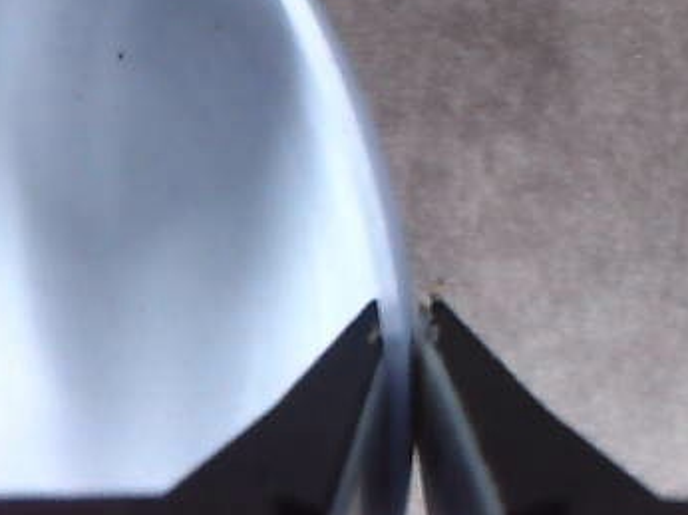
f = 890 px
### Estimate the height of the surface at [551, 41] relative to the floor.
Its height is 0.0 cm.

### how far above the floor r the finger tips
The drop is 11.3 cm.

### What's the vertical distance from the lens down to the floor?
It's 21.8 cm up.

